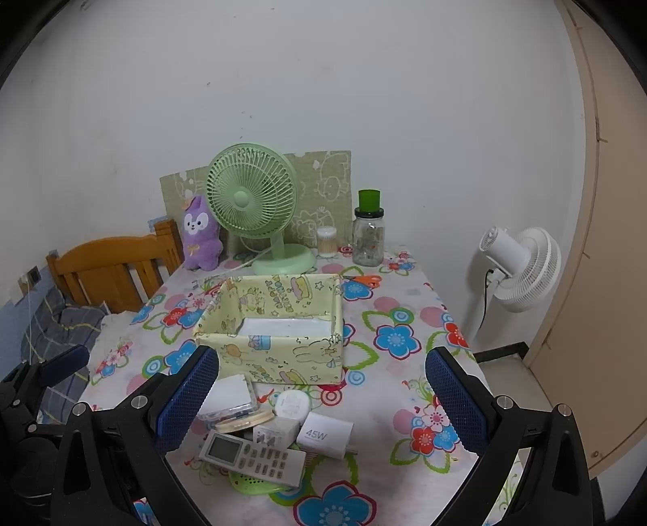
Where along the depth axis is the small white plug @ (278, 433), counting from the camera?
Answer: Approx. 22.4 cm.
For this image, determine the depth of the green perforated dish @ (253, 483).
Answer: Approx. 19.9 cm.
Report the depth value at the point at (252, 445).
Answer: Approx. 22.7 cm.
